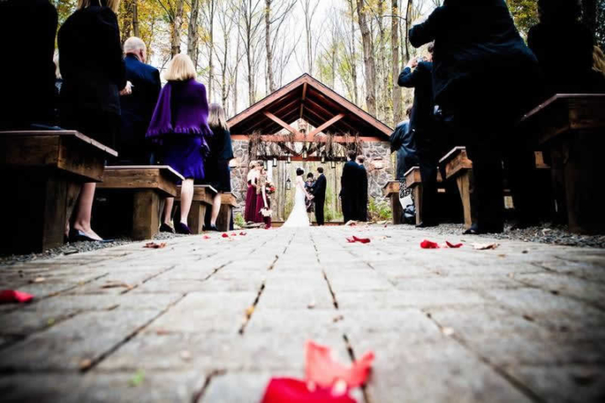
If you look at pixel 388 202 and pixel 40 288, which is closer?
pixel 40 288

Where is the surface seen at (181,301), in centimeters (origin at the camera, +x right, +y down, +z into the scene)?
(-38, 32, 104)

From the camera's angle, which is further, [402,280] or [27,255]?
[27,255]

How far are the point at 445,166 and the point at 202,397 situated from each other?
14.3ft

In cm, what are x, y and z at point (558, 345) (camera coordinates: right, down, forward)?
(53, 30, 68)

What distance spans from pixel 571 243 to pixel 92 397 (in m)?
2.70

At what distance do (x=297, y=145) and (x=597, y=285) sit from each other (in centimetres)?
1781

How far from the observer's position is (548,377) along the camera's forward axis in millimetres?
562

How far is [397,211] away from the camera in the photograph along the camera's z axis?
7.31m

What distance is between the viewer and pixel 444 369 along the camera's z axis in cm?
60

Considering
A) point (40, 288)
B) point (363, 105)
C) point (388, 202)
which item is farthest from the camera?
point (363, 105)

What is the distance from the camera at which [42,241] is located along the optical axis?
84.4 inches

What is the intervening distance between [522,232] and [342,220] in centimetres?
1257

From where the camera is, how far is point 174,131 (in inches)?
163

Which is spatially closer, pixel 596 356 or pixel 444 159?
pixel 596 356

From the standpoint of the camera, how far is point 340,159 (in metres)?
13.9

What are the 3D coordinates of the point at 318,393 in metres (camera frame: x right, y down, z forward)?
(0.03, 0.30, 0.52)

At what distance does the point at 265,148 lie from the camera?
13891mm

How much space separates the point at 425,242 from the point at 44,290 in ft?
6.74

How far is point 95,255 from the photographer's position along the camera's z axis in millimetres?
2109

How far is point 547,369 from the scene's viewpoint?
0.59 meters

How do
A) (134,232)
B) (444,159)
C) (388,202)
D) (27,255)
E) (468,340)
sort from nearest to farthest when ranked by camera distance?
(468,340) < (27,255) < (134,232) < (444,159) < (388,202)

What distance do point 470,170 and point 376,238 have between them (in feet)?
4.13
